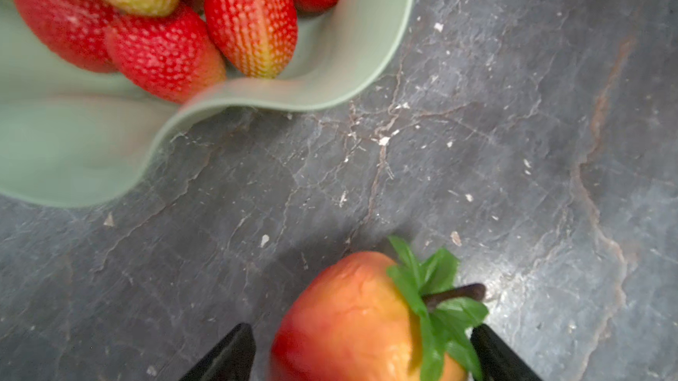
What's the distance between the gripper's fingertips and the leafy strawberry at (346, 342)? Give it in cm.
About 2.6cm from the leafy strawberry at (346, 342).

